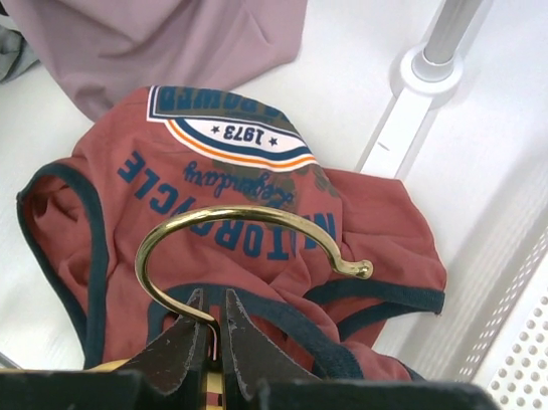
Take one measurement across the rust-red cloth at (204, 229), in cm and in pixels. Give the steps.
Physical span: about 37.2 cm
Edges: (20, 221), (433, 240)
Apparent span = sqrt((433 - 20)^2 + (240 - 221)^2) = 413 px
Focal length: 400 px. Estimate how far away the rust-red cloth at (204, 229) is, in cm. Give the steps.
Depth = focal length * physical span / apparent span = 400 * 37.2 / 413 = 36.0 cm
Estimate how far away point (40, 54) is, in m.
0.328
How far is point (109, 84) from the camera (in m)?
0.371
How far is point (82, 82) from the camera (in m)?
0.352
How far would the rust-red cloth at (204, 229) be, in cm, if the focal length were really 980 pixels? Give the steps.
Depth = focal length * physical span / apparent span = 980 * 37.2 / 413 = 88.3 cm
